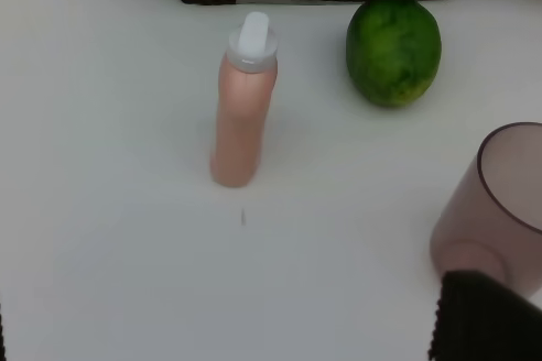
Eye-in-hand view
To move the view from the translucent mauve cup over to the pink bottle at (249, 65), should the camera pan left or right?
left
Which direction, left or right in the image, do you nudge the green fruit at (393, 37) to move it farther from the translucent mauve cup?
left
Suppose the pink bottle at (249, 65) is dragged straight away from the green fruit at (393, 37). Which way does it move in the camera's view, right or left?
left
Suppose the image is rotated 180 degrees. Which of the pink bottle at (249, 65) or the translucent mauve cup would end up nearer the top edge?
the translucent mauve cup
